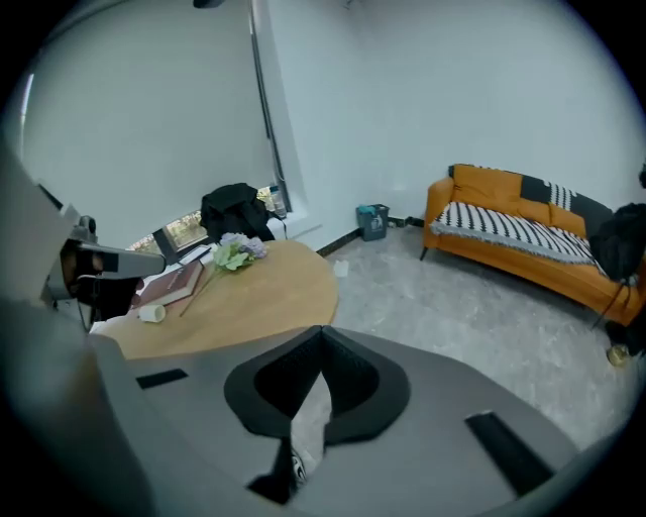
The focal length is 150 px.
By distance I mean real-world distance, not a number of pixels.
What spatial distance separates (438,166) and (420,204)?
409 mm

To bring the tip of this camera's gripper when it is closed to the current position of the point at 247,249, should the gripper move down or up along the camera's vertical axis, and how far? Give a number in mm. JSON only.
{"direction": "up", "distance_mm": 69}

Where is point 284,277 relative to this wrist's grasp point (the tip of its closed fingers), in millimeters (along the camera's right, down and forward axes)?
(-93, 0, 252)

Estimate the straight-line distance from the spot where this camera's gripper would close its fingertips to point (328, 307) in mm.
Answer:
161

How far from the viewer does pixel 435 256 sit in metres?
1.01

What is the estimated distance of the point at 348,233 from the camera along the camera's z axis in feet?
4.50

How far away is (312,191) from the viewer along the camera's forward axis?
98.2cm

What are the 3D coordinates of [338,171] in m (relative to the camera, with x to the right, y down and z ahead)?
(0.101, -0.639, 1.066)

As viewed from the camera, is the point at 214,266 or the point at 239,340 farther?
the point at 214,266

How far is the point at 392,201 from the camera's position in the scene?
4.950 ft

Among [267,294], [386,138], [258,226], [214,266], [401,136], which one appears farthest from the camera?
[386,138]

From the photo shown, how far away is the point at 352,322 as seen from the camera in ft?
2.31

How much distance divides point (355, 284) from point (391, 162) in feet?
4.25

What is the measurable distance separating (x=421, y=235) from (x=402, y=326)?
1.01 m

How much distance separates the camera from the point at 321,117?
32.21 inches

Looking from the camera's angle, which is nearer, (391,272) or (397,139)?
(391,272)

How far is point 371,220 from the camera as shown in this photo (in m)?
1.26

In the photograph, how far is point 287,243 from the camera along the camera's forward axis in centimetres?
52.2

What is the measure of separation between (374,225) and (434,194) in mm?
607

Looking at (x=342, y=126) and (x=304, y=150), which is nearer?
(x=304, y=150)

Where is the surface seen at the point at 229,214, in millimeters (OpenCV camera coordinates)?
(-532, -227, 751)

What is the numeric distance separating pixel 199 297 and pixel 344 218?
3.766 ft

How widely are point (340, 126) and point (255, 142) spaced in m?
0.62

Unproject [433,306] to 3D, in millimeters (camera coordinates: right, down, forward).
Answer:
(566, 268, 677)

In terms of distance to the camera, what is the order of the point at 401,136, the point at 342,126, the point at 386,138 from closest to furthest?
the point at 342,126
the point at 401,136
the point at 386,138

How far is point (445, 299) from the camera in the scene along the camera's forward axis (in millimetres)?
688

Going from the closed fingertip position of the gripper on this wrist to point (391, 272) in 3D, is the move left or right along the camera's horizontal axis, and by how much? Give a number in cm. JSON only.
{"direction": "right", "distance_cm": 44.7}
